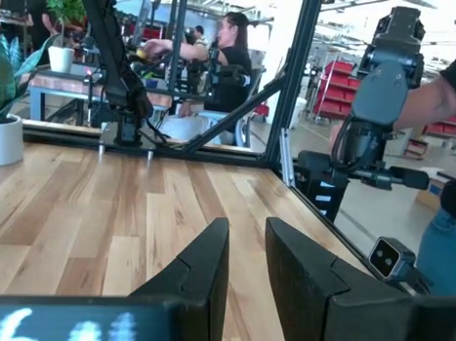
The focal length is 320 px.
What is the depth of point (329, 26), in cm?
401.4
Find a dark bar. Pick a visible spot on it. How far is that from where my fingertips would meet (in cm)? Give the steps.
Where the fingertips would meet: at (251, 233), depth: about 11.0 cm
Dark bar: at (198, 141), depth: about 77.0 cm
Forward = object depth - fingertip depth = 77.0 - 11.0 = 66.0 cm
Right of the fingertips: about -6.7 cm
Down from the fingertips: about -10.8 cm
Straight-line distance = sqrt(forward^2 + right^2 + down^2) = sqrt(66.0^2 + (-6.7)^2 + (-10.8)^2) = 67.2 cm
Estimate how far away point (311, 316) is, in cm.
6.8
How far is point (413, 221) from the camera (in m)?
3.085
